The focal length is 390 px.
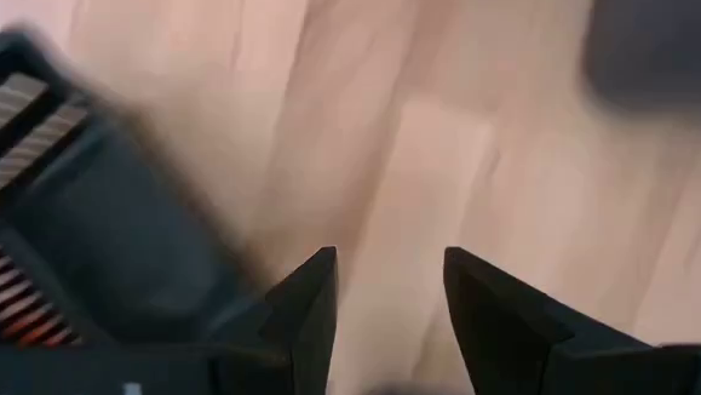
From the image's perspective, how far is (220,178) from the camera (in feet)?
0.601

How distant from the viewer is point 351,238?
0.185 m

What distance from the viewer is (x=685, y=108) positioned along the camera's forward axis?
16.8 centimetres

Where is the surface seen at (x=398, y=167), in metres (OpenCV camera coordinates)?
(0.022, -0.014, 0.179)

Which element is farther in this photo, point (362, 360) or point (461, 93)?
point (362, 360)

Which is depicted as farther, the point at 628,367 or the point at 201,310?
the point at 201,310

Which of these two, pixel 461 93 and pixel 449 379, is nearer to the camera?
pixel 461 93

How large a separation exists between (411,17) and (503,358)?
0.473 feet

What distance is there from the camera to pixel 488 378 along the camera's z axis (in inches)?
3.14

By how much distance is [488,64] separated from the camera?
0.170 m

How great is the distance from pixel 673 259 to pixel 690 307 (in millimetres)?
25

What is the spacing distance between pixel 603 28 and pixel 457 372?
0.562 feet

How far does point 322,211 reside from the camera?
18.3cm

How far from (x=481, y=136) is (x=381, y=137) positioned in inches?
1.75

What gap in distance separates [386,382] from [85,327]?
0.496 feet

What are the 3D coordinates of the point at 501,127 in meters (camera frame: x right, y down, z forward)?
(0.068, -0.031, 0.173)

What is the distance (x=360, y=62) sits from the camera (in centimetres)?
17.2

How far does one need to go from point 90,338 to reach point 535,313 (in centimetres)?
21.0

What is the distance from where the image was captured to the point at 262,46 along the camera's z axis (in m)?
0.173

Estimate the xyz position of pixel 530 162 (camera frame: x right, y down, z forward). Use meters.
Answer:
(0.082, -0.016, 0.175)

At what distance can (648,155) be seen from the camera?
0.172 m
